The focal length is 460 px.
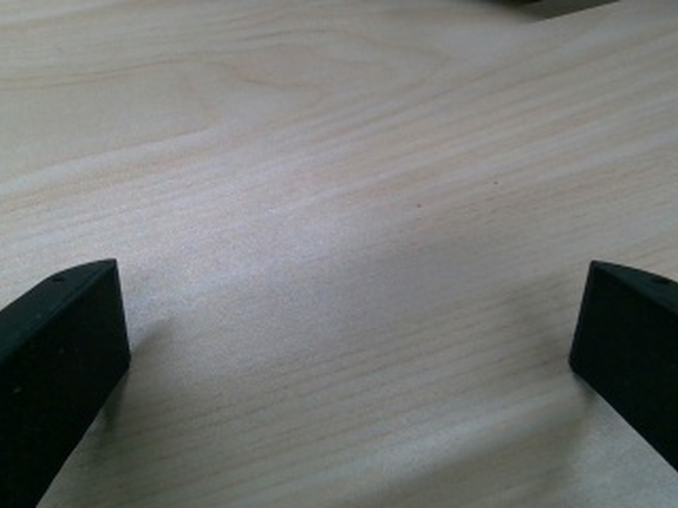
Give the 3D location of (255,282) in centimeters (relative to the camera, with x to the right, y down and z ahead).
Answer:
(-2.6, 0.9, 14.1)

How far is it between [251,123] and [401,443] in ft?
0.391

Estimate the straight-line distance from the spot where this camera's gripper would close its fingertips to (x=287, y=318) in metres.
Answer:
0.032

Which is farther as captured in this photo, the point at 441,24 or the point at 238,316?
the point at 441,24

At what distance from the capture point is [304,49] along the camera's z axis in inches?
7.30

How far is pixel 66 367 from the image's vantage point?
0.076m

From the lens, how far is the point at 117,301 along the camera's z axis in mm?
94

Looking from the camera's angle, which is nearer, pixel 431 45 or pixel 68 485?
pixel 68 485

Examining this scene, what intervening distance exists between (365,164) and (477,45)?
8.1cm

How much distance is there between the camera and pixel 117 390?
0.126 metres

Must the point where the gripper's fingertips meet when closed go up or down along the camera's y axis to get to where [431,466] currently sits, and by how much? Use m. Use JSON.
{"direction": "down", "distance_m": 0.050}

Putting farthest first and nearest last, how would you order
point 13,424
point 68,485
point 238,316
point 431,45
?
point 431,45 > point 238,316 > point 68,485 > point 13,424

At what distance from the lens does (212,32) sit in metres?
0.184

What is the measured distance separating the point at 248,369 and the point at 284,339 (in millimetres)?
13

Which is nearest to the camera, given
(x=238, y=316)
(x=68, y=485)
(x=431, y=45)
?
(x=68, y=485)

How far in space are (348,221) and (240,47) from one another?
0.088 metres

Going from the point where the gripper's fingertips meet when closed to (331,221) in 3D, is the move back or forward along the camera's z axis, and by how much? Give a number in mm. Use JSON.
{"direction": "forward", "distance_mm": 39}

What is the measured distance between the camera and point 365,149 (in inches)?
6.58

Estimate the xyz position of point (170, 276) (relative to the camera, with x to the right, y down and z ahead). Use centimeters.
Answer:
(-5.3, 0.7, 14.1)

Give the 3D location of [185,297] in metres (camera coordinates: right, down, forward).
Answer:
(-0.047, 0.013, 0.139)

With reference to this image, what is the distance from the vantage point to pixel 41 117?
0.164m

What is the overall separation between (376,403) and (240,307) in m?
0.048

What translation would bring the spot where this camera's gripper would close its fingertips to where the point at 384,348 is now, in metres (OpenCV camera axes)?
(0.012, 0.020, 0.023)

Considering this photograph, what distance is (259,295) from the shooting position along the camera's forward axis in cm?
14.0

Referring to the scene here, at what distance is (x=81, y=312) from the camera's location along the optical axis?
0.263 feet
